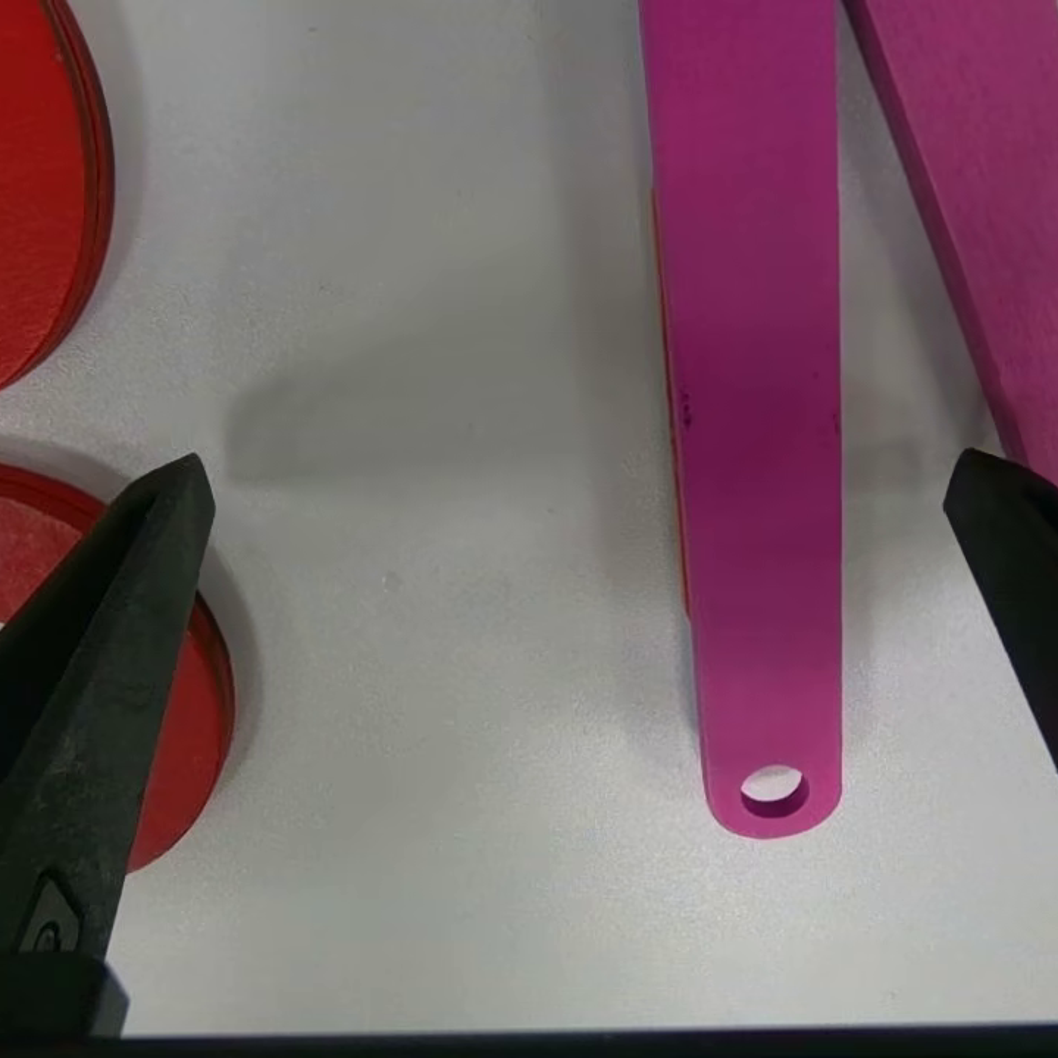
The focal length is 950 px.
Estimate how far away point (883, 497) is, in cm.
13.0
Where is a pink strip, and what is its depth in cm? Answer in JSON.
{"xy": [736, 53], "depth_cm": 10.1}
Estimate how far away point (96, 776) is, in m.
0.085
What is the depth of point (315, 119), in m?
0.112
